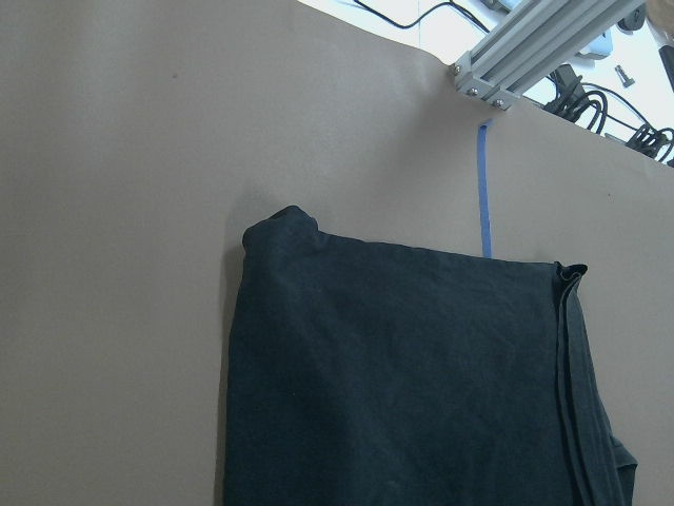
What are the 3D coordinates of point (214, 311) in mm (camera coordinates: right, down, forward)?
(-77, 35, 308)

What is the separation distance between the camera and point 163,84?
337 millimetres

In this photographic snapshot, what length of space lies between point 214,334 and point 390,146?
8.54 inches

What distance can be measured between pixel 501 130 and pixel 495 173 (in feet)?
0.18

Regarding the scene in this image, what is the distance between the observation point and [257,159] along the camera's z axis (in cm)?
35.3

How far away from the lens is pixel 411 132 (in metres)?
0.43

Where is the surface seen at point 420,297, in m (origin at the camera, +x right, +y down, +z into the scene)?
(0.064, 0.032, 0.377)

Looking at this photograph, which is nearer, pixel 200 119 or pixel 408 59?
pixel 200 119

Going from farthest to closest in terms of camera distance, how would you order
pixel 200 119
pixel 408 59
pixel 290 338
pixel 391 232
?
pixel 408 59 → pixel 391 232 → pixel 200 119 → pixel 290 338

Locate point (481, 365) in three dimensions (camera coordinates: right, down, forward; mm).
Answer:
(112, 85, 382)

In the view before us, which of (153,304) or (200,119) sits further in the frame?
(200,119)

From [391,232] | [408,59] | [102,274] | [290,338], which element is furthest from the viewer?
[408,59]

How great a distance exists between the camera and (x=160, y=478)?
26.4cm

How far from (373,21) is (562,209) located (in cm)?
32.8

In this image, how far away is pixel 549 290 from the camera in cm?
44.1

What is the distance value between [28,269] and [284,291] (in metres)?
0.14

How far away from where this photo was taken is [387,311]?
1.176 ft

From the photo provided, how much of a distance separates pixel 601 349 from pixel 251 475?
0.35 meters

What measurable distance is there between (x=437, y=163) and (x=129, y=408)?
31.0cm

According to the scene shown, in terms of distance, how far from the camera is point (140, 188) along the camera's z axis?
308 millimetres

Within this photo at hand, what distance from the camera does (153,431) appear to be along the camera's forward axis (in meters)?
0.27

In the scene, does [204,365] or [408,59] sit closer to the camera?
[204,365]

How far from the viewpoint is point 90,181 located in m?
0.29
